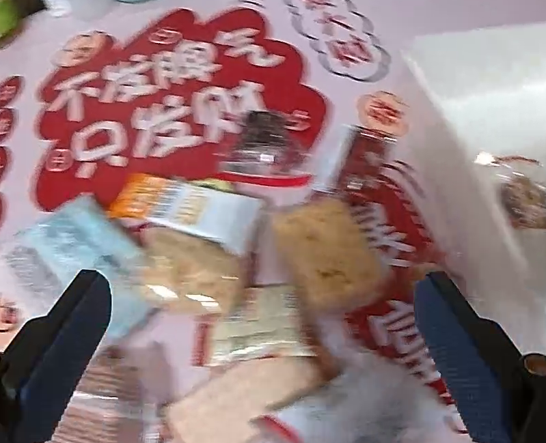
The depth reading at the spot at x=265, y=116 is 39.2 centimetres.
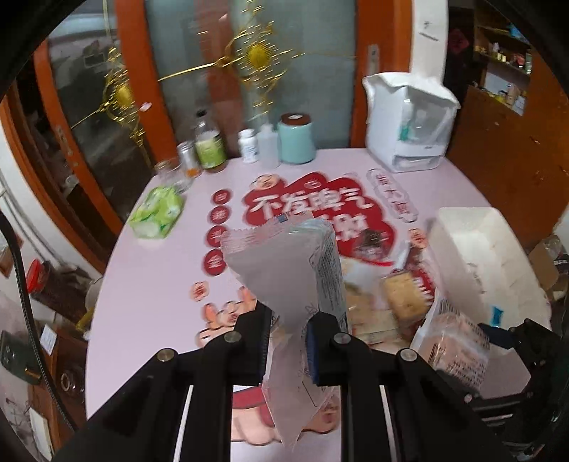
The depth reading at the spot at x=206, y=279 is 39.7 centimetres.
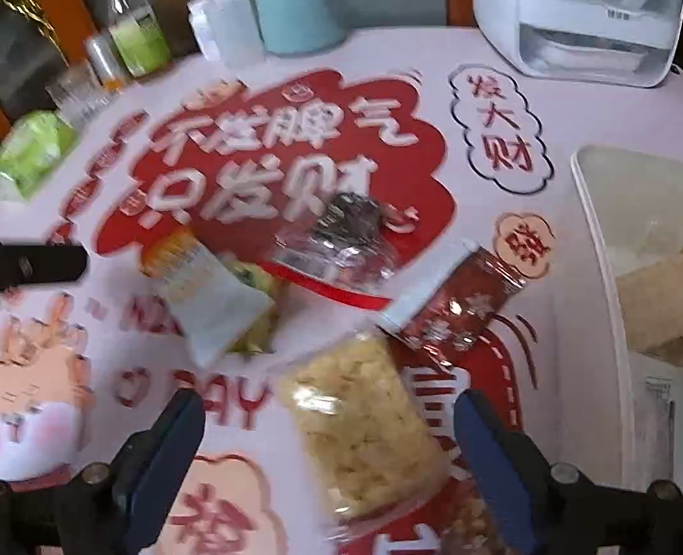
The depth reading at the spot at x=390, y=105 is 36.8 centimetres.
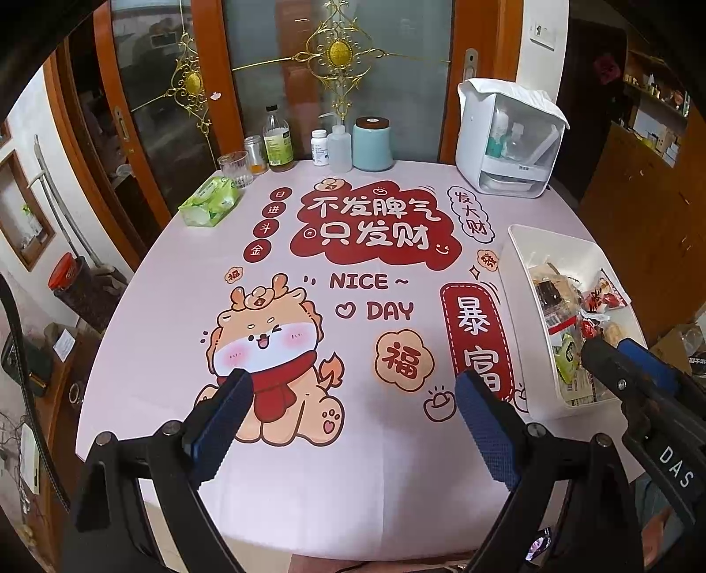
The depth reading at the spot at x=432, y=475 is 26.2 centimetres.
